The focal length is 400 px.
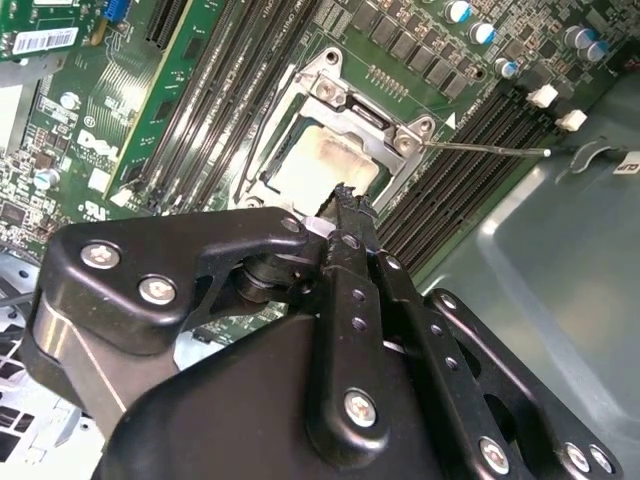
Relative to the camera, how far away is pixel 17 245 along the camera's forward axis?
225 millimetres

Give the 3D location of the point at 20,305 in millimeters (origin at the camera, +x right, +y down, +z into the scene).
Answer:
(-175, 40, 230)

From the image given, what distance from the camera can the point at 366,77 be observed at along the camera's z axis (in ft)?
0.597

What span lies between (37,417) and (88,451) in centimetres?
6.5

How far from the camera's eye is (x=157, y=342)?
67 mm

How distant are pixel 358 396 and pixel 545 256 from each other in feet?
0.503

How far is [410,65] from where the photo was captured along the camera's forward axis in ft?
0.581

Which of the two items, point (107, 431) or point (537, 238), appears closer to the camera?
point (107, 431)

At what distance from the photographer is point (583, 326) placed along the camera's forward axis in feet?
0.493

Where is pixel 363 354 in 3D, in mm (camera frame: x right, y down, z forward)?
(9, 22, 75)

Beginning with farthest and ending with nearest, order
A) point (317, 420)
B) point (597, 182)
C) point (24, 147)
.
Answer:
point (24, 147) → point (597, 182) → point (317, 420)

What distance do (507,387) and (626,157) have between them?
0.130m

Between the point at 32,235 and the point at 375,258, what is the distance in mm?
202

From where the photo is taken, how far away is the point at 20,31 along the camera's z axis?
11.7 cm

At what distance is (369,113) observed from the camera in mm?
187

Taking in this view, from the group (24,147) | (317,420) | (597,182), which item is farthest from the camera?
(24,147)

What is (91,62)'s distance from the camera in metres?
0.176

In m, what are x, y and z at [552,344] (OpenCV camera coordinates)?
(0.093, 0.042, 0.156)

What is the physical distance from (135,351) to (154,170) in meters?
0.151

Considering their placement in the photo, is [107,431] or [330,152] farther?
[330,152]

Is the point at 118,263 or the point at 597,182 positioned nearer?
the point at 118,263

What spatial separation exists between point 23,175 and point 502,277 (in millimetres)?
249

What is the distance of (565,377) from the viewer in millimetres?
145
